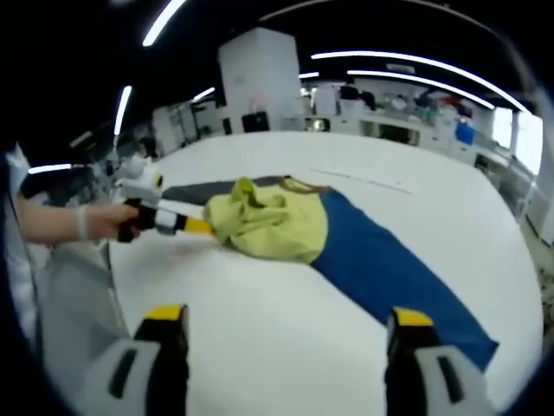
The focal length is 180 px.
Operator: Given the surface at x=288, y=214 and the surface at x=201, y=130, return the one closer to the camera. Answer in a sentence.
Robot: The surface at x=288, y=214 is the nearer one.
Operator: Estimate the real-world distance between the garment at x=268, y=222 and the surface at x=203, y=330. Tell me briefly.
Robot: approx 19.2 cm
Operator: How far is the surface at x=201, y=130 away from the surface at x=389, y=269? Answer in a sentence.
Robot: It's about 628.1 cm.
Operator: which of the surface at x=389, y=269 and the surface at x=203, y=330 does the camera see from farther away
Tell me briefly.
Robot: The surface at x=389, y=269.
